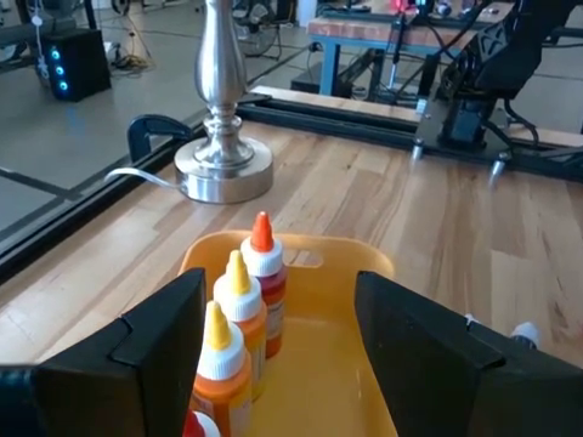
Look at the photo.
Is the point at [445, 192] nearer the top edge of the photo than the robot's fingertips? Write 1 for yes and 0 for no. 1.
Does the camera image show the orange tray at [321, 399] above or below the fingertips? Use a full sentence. The orange tray at [321, 399] appears below the fingertips in the camera image.
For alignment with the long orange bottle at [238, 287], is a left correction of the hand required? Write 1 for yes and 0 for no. 1
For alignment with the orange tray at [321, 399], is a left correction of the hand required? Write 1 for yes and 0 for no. 0
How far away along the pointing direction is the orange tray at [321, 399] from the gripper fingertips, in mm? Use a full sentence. Along the tool axis, the orange tray at [321, 399] sits beyond the tool tip by 116 mm.
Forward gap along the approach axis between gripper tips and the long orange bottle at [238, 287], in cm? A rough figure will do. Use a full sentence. In the gripper's forward direction, the gap from the tips to the long orange bottle at [238, 287] measures 10 cm.
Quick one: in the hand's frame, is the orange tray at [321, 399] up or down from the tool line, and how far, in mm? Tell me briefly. You'd move 153 mm down.
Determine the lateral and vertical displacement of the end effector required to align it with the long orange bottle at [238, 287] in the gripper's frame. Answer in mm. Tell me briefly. Shift 18 mm to the left and 54 mm down.
